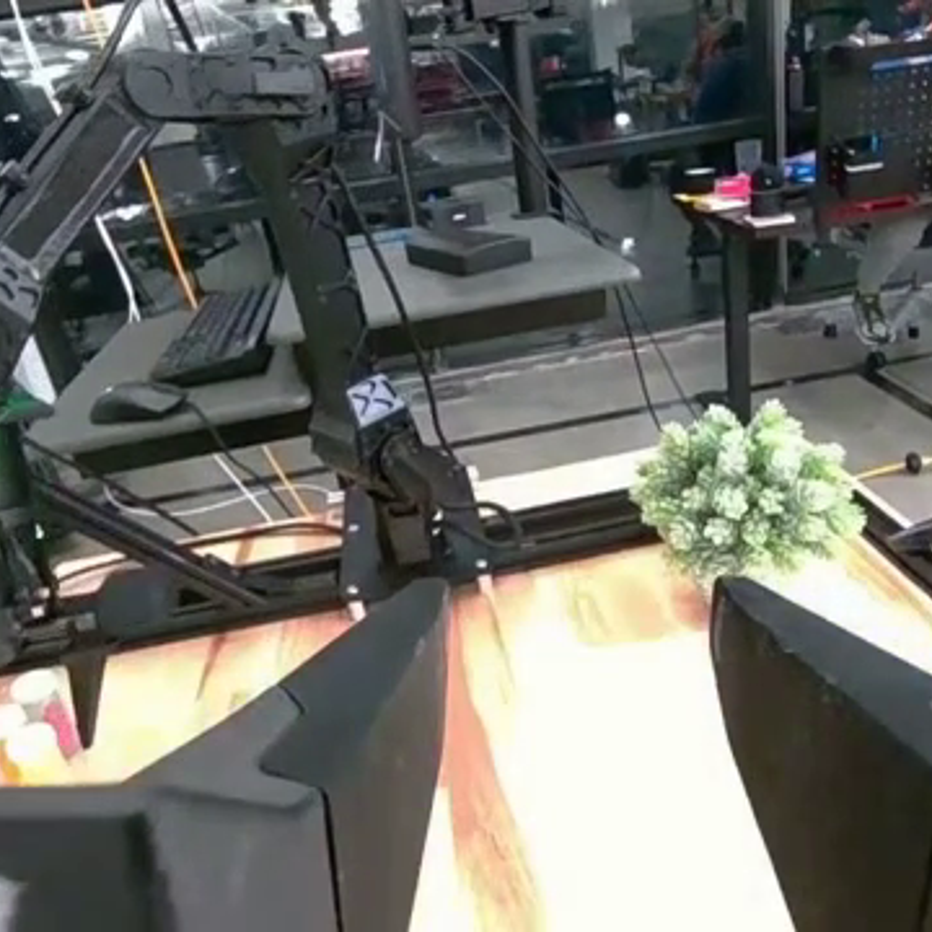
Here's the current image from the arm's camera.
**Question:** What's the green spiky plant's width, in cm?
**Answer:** 13.8cm.

